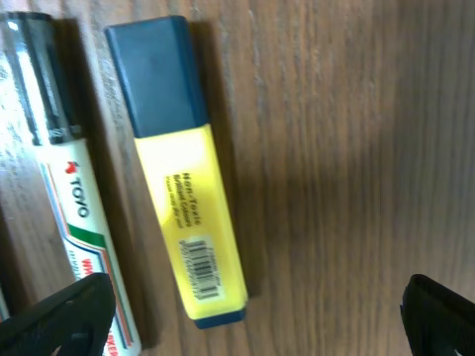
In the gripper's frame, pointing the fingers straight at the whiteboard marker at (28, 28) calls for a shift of 0.07 m to the left and 0.07 m up.
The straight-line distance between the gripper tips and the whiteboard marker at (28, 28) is 0.10 m.
